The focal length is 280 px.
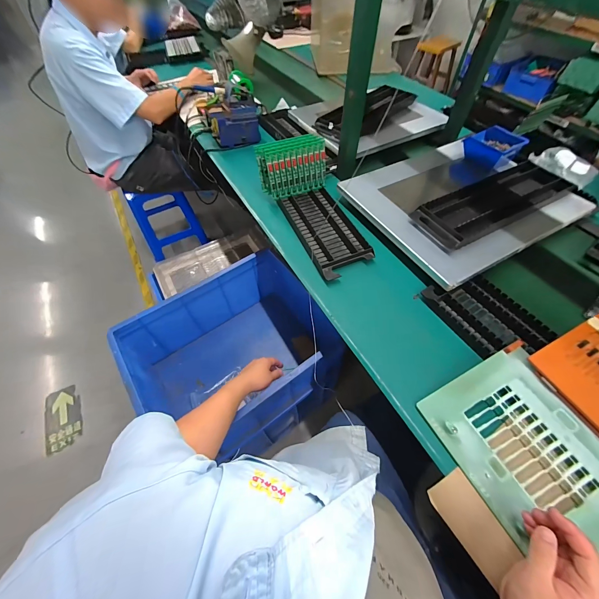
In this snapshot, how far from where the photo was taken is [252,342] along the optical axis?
961 millimetres

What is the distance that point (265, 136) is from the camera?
3.383 ft

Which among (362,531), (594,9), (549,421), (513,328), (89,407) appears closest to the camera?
(362,531)

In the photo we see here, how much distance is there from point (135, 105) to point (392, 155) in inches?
38.17

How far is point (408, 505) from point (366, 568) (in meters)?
0.415

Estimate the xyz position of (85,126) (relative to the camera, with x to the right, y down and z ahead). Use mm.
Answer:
(-823, -665, 1073)

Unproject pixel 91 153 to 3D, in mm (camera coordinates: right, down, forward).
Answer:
(-870, -612, 1168)

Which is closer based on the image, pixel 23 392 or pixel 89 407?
pixel 89 407

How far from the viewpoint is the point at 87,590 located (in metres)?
0.133

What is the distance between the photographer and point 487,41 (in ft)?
2.445

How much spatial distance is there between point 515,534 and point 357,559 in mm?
326

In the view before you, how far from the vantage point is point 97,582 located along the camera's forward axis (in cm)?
13.6

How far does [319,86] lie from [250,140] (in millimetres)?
582

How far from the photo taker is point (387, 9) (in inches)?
45.87

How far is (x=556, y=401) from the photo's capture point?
1.429 ft

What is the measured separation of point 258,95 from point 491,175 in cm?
104.6

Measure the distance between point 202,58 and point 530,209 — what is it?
1.718m

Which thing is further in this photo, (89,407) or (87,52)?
(89,407)

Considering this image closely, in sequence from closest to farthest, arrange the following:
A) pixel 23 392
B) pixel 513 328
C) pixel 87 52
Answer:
pixel 513 328, pixel 87 52, pixel 23 392

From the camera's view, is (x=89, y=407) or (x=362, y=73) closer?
(x=362, y=73)

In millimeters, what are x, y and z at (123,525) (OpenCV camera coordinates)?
(-104, 134, 164)

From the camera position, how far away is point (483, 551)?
0.375 metres

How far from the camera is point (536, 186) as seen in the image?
0.718 metres
